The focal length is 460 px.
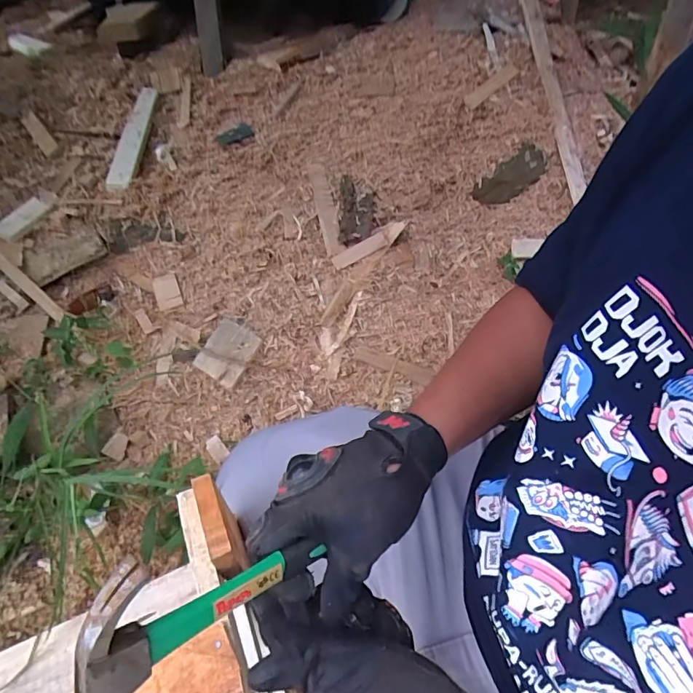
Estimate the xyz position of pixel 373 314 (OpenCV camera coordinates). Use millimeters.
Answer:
(51, -61, 866)

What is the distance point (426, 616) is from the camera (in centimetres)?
41.4

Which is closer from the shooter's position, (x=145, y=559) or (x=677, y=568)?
(x=677, y=568)

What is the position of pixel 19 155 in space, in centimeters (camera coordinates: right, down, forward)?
(-71.2, -41.6, 99.9)

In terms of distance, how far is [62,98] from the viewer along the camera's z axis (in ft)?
3.530

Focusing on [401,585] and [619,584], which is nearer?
[619,584]

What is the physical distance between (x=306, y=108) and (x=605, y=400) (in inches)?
35.45

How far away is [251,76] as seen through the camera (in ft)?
3.324

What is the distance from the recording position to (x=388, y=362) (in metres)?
0.858

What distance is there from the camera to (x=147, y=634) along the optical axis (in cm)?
24.8

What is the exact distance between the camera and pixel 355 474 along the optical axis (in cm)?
32.1

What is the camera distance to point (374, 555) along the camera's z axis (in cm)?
32.2

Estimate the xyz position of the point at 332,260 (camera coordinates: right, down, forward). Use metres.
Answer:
(-0.027, -0.165, 0.879)

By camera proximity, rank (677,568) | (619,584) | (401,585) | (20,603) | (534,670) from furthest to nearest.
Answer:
1. (20,603)
2. (401,585)
3. (534,670)
4. (619,584)
5. (677,568)

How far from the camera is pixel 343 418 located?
586 mm

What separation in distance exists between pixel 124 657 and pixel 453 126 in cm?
98.7

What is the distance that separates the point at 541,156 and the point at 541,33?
31.3cm

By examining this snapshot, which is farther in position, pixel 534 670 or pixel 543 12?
pixel 543 12

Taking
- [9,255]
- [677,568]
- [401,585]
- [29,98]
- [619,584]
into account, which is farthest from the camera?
[29,98]

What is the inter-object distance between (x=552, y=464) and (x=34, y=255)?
101.5 cm

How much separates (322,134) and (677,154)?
0.801 metres

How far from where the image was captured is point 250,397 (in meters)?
0.849

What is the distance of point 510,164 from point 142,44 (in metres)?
0.952
